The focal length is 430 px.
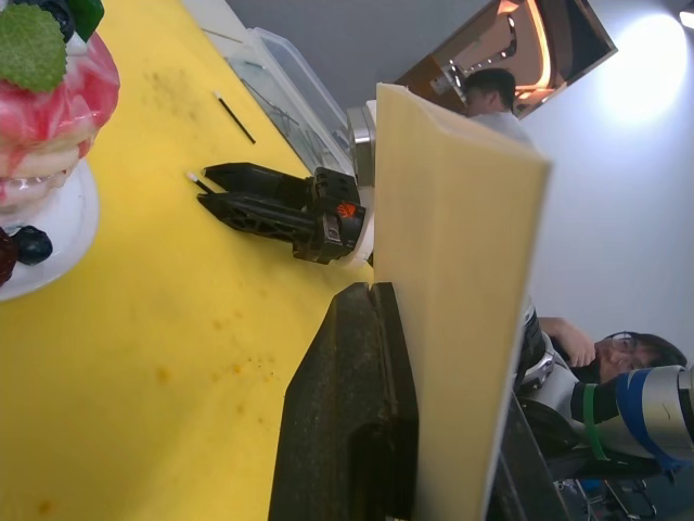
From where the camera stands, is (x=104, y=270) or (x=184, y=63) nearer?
(x=104, y=270)

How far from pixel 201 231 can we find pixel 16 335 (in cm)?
12.1

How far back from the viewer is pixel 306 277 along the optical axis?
0.328 metres

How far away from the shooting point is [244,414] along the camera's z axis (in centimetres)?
20.4

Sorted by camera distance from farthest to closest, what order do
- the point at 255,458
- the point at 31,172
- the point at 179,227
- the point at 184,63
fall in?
the point at 184,63 > the point at 179,227 > the point at 255,458 > the point at 31,172

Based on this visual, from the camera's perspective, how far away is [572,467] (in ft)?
1.056

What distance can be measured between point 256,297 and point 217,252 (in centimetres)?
3.6

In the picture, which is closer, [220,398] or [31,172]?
[31,172]

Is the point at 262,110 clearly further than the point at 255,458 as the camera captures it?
Yes

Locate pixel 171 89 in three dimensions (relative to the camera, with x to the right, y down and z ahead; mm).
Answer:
(-132, -126, 323)

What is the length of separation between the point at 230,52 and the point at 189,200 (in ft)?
1.124

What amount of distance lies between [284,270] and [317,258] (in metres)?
0.026

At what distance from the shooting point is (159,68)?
328 millimetres

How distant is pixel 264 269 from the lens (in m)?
0.287

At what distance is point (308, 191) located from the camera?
316 millimetres

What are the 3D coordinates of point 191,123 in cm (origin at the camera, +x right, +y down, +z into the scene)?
(-11.6, -9.9, 31.9)

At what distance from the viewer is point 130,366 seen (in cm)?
17.0

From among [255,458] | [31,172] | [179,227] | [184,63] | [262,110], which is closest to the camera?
[31,172]

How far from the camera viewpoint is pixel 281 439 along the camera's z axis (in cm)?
6.1

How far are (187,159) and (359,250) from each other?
0.132 metres

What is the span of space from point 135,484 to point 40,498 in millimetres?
29

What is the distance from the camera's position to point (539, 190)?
0.130 feet

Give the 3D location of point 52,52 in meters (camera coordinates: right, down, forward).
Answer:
(-0.076, -0.053, 0.110)
